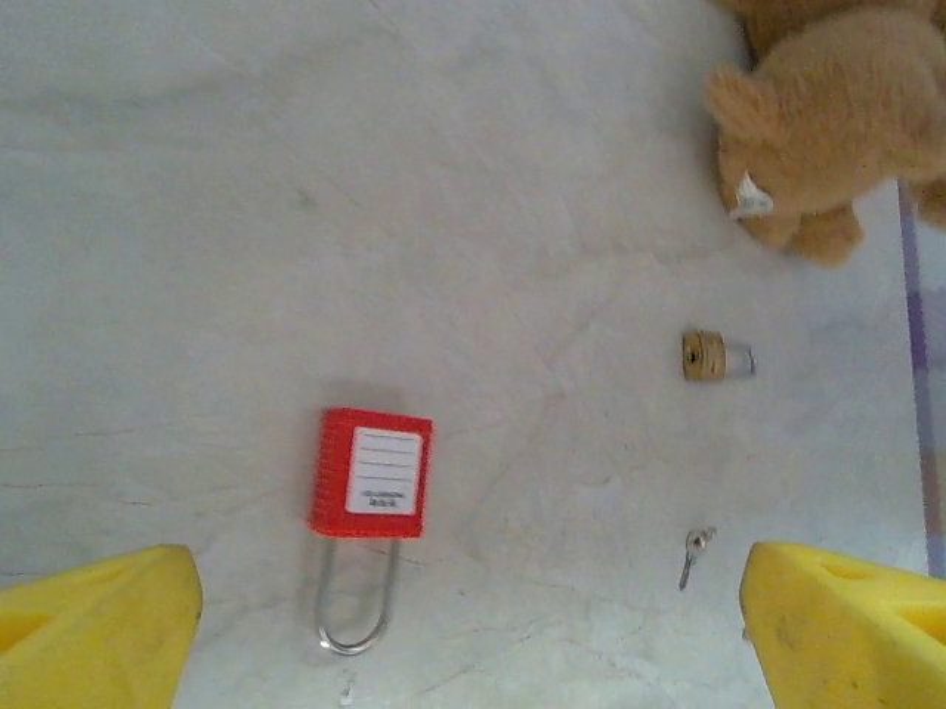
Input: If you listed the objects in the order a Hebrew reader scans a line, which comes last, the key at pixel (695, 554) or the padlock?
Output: the padlock
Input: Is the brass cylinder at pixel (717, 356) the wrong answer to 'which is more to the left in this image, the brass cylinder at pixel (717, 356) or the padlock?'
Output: yes
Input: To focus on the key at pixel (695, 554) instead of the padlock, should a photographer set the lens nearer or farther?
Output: farther
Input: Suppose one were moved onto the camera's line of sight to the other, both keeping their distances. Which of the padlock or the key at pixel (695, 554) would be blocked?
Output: the key
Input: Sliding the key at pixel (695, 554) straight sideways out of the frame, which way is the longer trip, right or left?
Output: left
